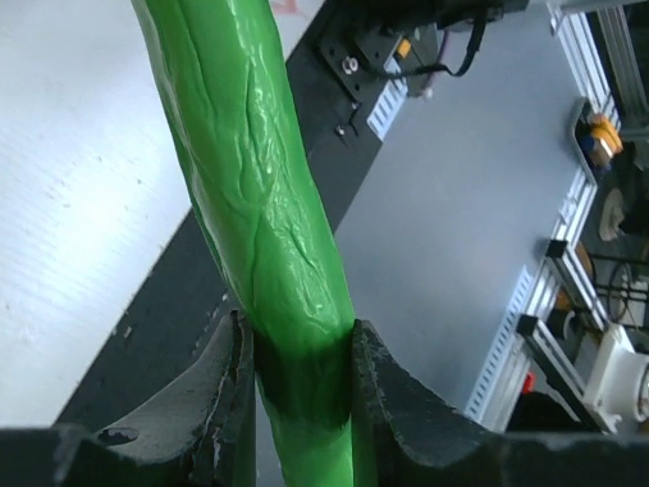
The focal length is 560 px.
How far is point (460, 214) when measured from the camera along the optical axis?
632 mm

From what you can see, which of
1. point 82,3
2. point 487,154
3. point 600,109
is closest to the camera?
point 82,3

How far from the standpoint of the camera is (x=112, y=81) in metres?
0.343

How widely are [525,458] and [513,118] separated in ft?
2.378

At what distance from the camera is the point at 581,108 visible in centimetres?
82.3

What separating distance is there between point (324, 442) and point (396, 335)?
44.5 cm

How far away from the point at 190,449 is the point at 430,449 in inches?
1.11

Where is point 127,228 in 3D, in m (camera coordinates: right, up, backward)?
(-0.129, 0.009, -0.356)

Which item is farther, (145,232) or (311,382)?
(145,232)

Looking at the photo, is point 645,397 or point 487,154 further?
point 645,397

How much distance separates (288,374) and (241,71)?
67 mm

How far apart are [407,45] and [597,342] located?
70.3 cm

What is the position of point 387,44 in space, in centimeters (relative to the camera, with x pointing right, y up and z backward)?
(5.6, 17.9, -50.5)

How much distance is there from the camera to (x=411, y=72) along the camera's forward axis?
521 mm

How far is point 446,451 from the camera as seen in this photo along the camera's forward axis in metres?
0.063

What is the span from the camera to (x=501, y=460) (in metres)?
0.036

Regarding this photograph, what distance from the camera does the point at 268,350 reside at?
125 millimetres

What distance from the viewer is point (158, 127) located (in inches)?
14.44

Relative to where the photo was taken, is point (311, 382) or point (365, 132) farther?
point (365, 132)

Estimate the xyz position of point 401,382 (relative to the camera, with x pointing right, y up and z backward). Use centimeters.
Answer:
(1.3, -2.4, -9.4)

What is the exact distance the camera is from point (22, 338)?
1.039ft

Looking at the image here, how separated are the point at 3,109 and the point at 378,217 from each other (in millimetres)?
328

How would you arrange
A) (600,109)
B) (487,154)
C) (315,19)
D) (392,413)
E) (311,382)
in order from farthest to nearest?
(600,109) > (487,154) > (315,19) > (311,382) > (392,413)
